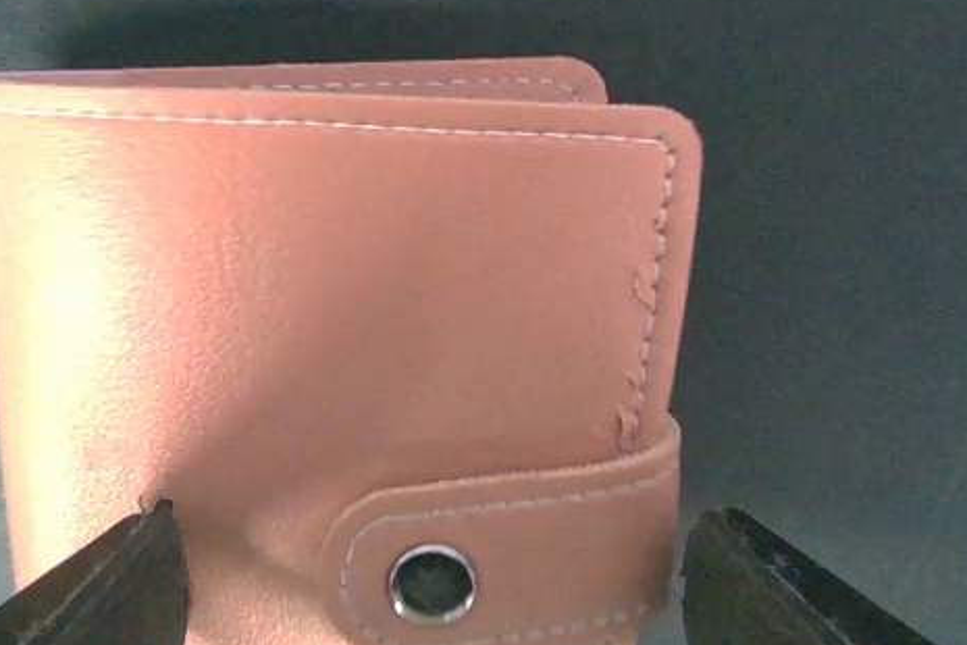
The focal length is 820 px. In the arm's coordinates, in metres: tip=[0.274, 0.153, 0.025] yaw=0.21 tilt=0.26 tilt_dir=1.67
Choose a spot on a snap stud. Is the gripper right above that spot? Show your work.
Snap stud: pixel (433, 581)
Going straight down, the gripper lands at: (437, 554)
Gap right in the image ≈ -0.001 m
Gap up in the image ≈ 0.001 m
Image right, in the arm's axes = (cos(yaw), sin(yaw)) = (cos(0.21), sin(0.21)) = (0.978, 0.208)
Image up, in the arm's axes = (-sin(yaw), cos(yaw)) = (-0.208, 0.978)
Move = gap right * image right + gap up * image up = -0.001 * (0.978, 0.208) + 0.001 * (-0.208, 0.978) = (-0.001, 0.001) m
New position = tip + move = (0.274, 0.153) + (-0.001, 0.001) = (0.273, 0.154) m
Distance to move = sqrt((-0.001)^2 + 0.001^2) = 0.001 m
Lined up (within 0.02 m)? 0.001 < 0.02, so yes
